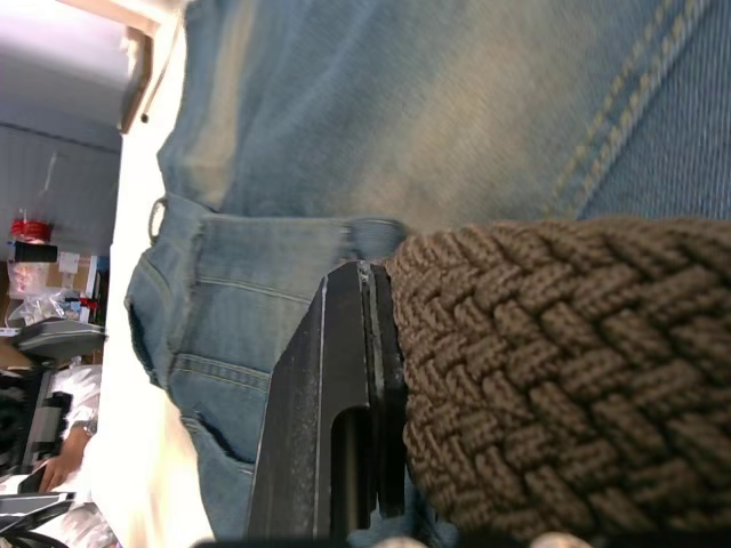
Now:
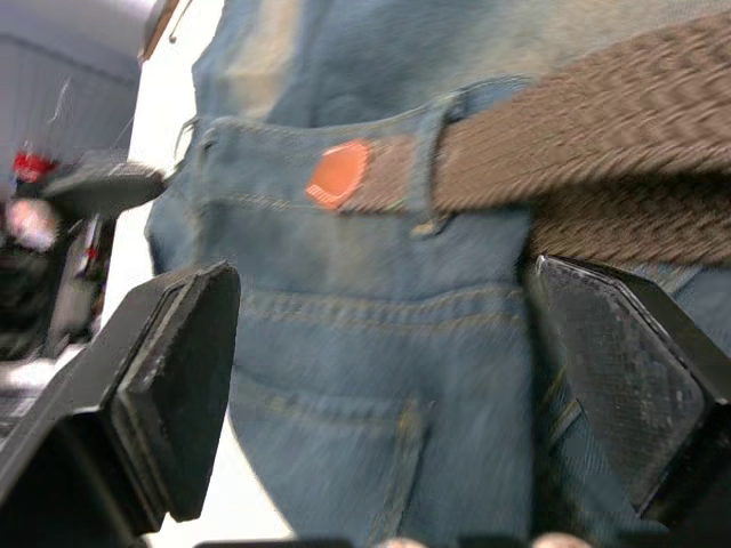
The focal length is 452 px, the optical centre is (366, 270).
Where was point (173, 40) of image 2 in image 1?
[145, 119]
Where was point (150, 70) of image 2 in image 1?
[128, 143]
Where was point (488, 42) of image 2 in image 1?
[365, 166]
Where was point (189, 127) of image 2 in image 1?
[159, 204]
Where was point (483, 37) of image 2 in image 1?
[362, 161]
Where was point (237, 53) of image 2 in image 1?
[194, 142]
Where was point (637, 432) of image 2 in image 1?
on the gripper
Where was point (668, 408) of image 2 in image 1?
on the gripper
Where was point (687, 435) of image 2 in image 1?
on the gripper
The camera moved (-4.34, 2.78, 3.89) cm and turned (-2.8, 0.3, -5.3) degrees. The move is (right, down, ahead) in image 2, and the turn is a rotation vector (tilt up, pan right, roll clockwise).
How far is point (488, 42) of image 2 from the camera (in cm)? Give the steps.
In image 1: (365, 166)
Lens distortion: small
Without the rotation = (365, 166) rotated by (2.8, -0.3, 5.3) degrees = (373, 143)
Disparity in x = 373 - 488 = -115 px
Pixels from centre = 373 - 366 = 7 px
Depth = (focal length * move right - pixels from centre * move ahead) / disparity = (452 * (-4.34) - 7 * 3.89) / (-115) = (-1961.68 - 27.23) / (-115) = -1988.91 / (-115) = 17.3 cm
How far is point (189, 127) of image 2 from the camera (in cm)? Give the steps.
In image 1: (159, 204)
Lens distortion: small
Without the rotation = (159, 204) rotated by (2.8, -0.3, 5.3) degrees = (162, 162)
Disparity in y = 162 - 127 = 35 px
Pixels from centre = 162 - 270 = -108 px
Depth = (focal length * move down - pixels from centre * move ahead) / disparity = (452 * 2.78 - (-108) * 3.89) / 35 = (1256.56 - (-420.12)) / 35 = 1676.68 / 35 = 47.9 cm
